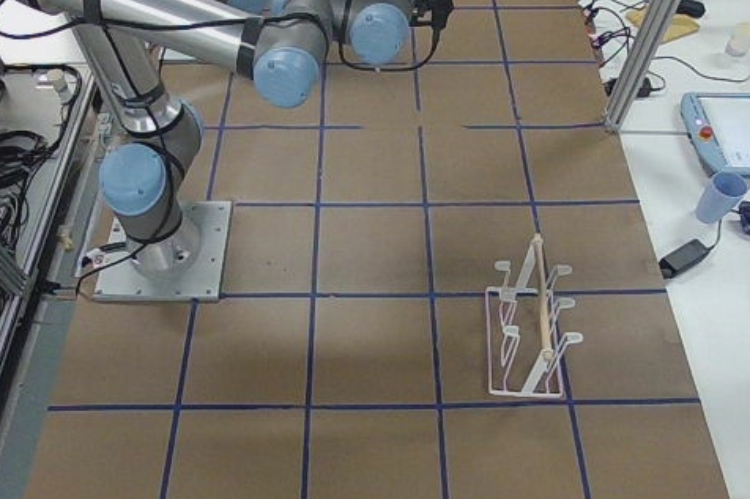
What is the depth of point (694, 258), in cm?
129.3
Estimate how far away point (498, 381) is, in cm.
107.9
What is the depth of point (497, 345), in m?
1.113
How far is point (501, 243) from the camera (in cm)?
124.4
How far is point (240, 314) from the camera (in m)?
1.160
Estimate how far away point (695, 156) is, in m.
1.450
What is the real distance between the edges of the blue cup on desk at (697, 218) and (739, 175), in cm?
12.7
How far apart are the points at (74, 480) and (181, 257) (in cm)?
46.1
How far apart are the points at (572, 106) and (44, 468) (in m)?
1.403
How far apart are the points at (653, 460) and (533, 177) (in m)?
0.671
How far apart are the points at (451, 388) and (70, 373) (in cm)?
71.6
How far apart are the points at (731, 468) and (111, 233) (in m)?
1.322
